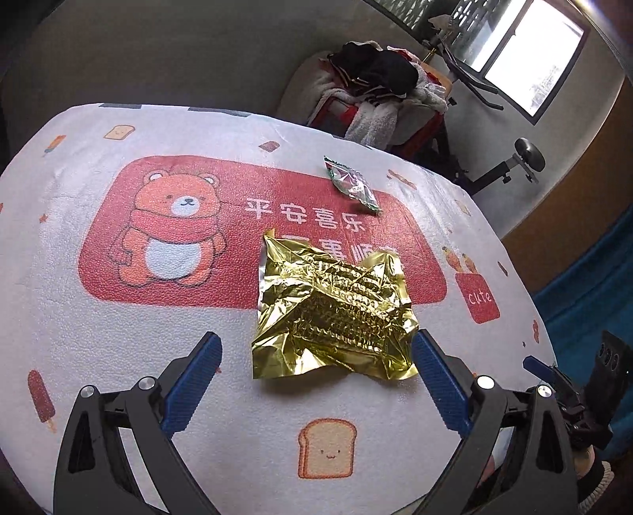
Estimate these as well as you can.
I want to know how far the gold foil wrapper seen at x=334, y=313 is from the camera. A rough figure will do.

The camera is 16 cm from the gold foil wrapper seen at x=334, y=313.

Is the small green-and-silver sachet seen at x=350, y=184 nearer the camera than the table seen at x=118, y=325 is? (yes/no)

No

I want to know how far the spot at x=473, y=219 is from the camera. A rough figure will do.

Maybe 46 cm.

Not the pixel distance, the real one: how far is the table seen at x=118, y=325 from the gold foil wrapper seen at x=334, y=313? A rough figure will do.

Roughly 15 cm.

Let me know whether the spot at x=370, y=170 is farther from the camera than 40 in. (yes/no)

No

